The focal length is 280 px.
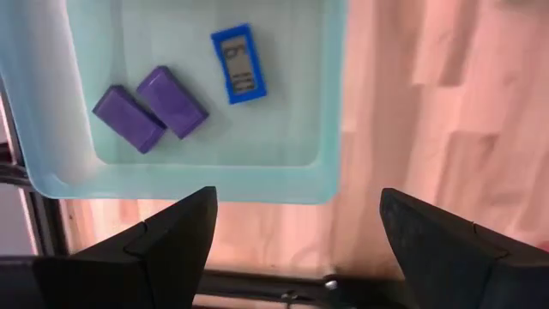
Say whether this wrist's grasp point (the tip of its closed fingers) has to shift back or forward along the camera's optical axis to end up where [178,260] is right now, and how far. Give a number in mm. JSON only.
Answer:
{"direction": "back", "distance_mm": 37}

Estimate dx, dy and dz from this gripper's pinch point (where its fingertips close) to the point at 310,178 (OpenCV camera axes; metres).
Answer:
(0.023, 0.003, 0.167)

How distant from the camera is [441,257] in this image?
74 mm

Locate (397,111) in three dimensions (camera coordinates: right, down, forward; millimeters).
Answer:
(113, -42, 257)

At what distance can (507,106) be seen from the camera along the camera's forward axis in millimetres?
249

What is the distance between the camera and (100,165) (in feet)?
0.951

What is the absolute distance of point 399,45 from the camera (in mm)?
241

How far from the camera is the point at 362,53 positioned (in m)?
0.245

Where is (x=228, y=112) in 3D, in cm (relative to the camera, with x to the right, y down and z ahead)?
(-4.6, -4.2, 26.8)

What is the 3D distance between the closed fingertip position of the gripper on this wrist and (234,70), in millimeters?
170

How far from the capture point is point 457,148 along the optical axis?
0.263 m

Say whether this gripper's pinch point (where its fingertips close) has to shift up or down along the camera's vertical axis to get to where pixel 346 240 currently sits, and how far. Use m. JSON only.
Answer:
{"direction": "down", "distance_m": 0.071}

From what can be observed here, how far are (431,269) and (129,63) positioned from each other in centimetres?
28.6

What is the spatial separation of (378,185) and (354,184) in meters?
0.024

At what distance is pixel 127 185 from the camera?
0.260m

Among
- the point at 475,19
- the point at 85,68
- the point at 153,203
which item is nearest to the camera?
the point at 475,19

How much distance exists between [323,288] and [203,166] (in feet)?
0.597

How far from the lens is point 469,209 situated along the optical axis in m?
0.278

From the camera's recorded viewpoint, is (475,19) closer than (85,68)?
Yes

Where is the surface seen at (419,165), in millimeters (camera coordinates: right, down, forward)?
(139, 8, 270)

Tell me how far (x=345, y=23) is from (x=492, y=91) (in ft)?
0.479

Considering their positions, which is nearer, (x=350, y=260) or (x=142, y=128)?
(x=142, y=128)

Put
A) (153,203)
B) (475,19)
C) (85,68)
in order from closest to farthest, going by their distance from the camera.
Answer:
(475,19) → (85,68) → (153,203)

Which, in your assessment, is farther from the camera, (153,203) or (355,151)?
(153,203)

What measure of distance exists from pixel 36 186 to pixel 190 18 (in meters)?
0.198

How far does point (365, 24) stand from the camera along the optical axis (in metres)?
0.239

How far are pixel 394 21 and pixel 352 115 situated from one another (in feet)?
0.284
